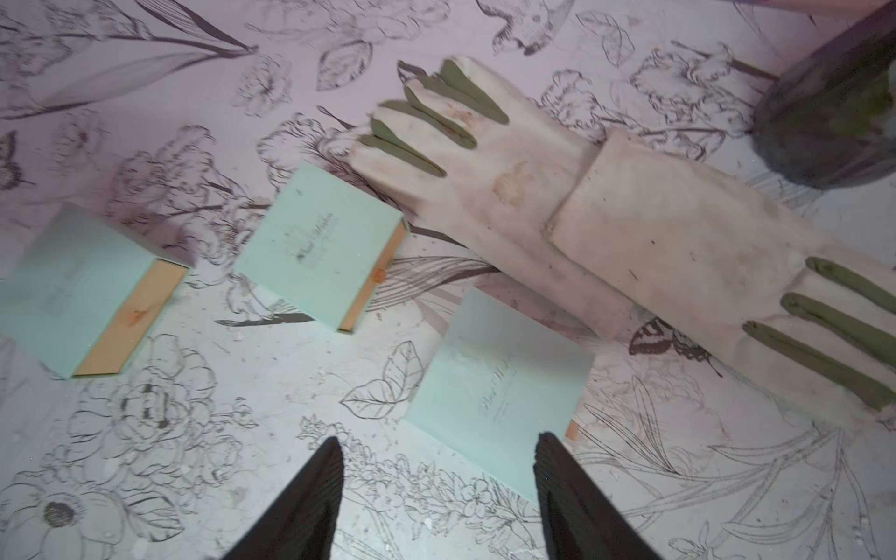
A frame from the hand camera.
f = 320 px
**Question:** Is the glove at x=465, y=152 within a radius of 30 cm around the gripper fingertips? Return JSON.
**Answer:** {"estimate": true}

